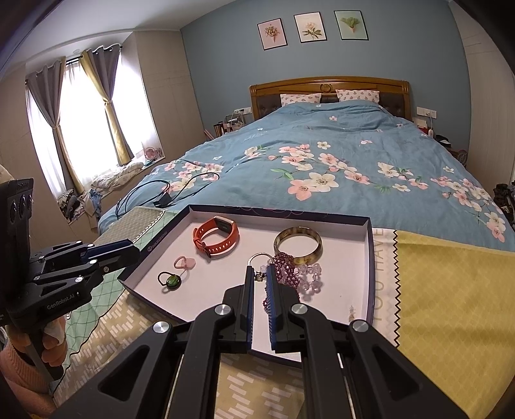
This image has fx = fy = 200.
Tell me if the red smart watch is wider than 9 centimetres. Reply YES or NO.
NO
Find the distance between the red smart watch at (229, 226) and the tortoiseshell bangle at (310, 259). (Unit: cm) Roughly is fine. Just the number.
12
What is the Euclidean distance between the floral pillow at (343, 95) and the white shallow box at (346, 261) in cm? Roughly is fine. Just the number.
193
